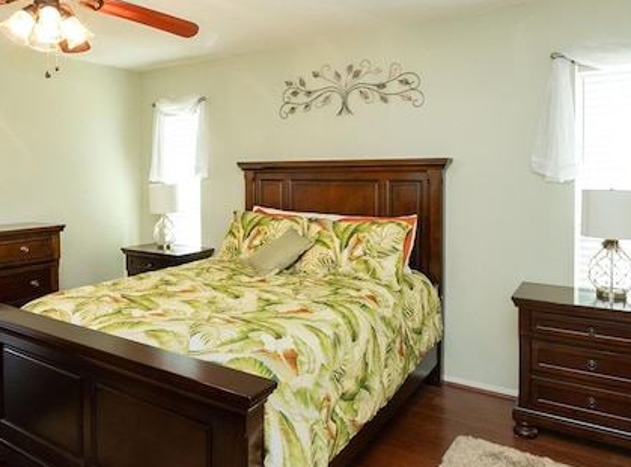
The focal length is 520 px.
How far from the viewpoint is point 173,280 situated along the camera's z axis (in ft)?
10.2

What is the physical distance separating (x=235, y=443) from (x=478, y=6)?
9.75 ft

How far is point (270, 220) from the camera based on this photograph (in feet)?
12.6

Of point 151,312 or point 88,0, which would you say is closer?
point 88,0

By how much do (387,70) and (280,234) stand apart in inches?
56.8

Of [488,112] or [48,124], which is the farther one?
[48,124]

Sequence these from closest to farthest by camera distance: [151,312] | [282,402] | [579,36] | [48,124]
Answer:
1. [282,402]
2. [151,312]
3. [579,36]
4. [48,124]

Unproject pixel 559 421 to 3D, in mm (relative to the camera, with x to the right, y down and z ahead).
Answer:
(1274, 978, 3010)

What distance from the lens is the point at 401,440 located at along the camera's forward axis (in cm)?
298

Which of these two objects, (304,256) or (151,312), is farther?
(304,256)

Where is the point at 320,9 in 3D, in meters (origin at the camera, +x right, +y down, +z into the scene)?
(0.03, -1.46, 3.27)

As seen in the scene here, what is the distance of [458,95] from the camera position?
3.60 m

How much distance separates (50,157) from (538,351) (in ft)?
13.0

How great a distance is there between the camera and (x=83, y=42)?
7.38ft

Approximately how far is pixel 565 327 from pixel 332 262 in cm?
132

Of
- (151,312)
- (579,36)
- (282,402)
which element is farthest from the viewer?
(579,36)

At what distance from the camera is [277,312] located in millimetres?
2484

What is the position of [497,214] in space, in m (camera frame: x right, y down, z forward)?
(1.18, -0.14, 3.56)

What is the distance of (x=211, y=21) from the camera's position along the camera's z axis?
3431 millimetres

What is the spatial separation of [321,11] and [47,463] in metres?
2.95

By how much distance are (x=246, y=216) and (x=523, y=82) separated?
213 centimetres

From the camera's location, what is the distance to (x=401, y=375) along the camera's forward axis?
116 inches

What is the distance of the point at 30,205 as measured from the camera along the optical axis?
4175 millimetres
